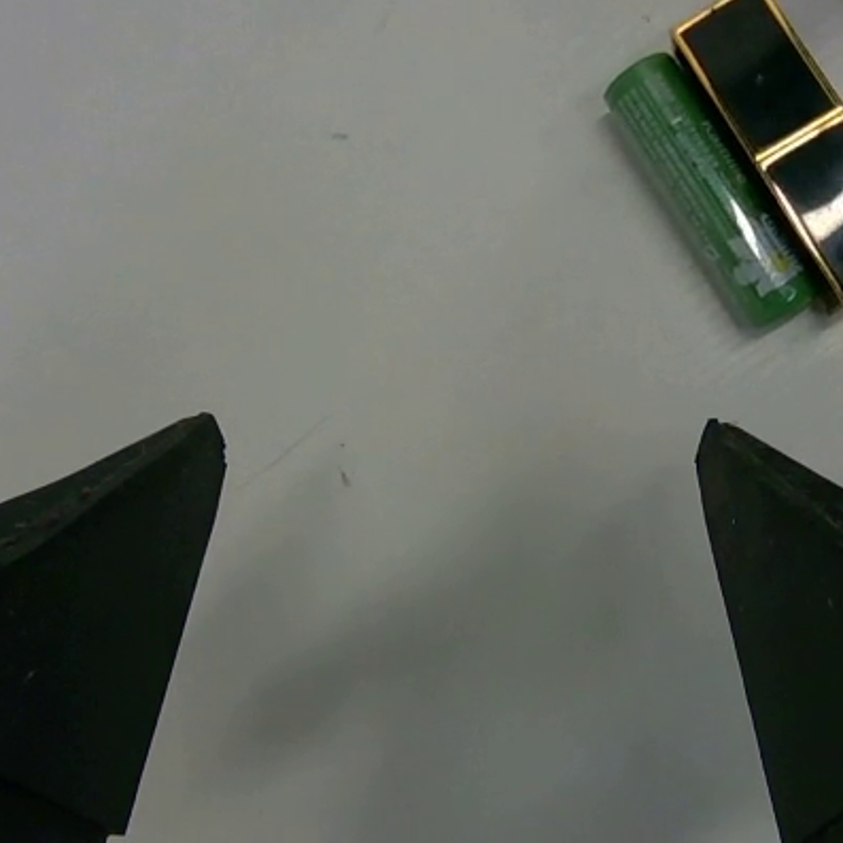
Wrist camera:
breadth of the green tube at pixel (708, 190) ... 0.7 in.
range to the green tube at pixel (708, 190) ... 7.4 in.
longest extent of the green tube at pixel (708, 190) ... 2.7 in.
